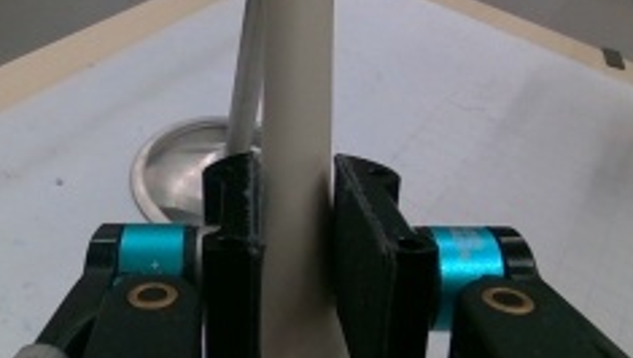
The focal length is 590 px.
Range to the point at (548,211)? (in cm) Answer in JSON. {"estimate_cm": 48.8}
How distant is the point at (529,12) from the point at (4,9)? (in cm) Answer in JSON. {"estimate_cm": 197.8}
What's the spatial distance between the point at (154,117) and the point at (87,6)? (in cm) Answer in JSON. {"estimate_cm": 150.6}
